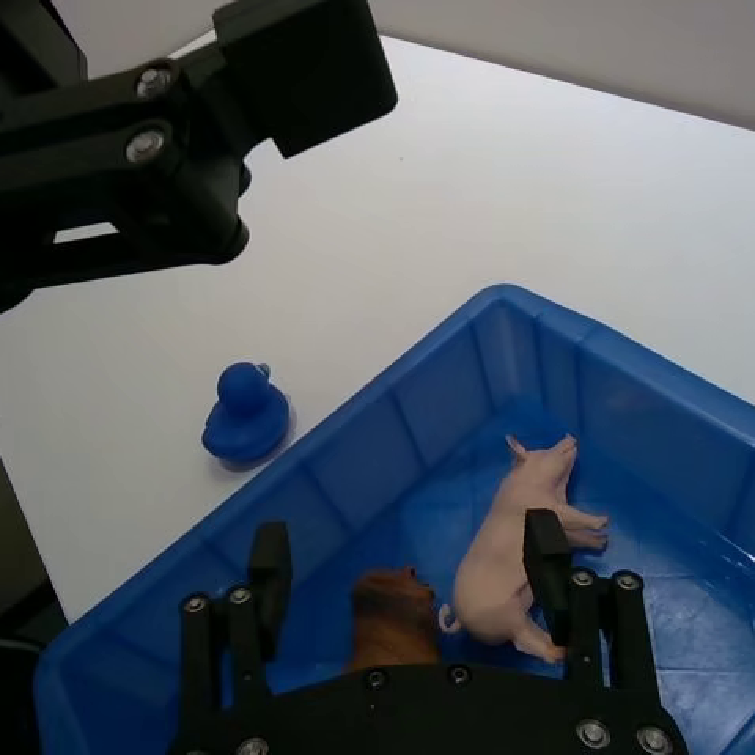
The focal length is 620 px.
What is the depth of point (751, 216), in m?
0.35
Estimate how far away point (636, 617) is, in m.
0.12
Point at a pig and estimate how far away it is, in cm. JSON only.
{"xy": [491, 598], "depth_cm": 23.5}
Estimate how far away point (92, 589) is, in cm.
31.6
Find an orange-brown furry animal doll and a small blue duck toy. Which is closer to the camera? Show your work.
Orange-brown furry animal doll: pixel (394, 606), depth ≈ 23.8 cm
Small blue duck toy: pixel (250, 417), depth ≈ 32.6 cm
Depths: 23.8 < 32.6
Closer to the camera: orange-brown furry animal doll
